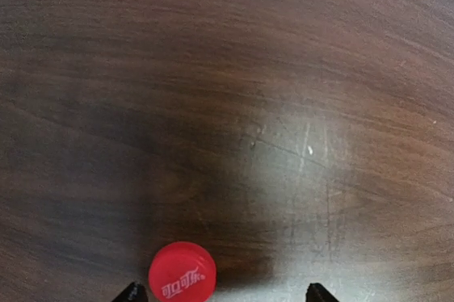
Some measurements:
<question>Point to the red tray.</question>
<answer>can't see any red tray</answer>
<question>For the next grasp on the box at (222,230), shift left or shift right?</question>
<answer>not in this picture</answer>
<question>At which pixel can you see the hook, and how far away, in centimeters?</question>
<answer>not in this picture</answer>
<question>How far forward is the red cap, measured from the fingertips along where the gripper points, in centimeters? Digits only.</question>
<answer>1.4</answer>
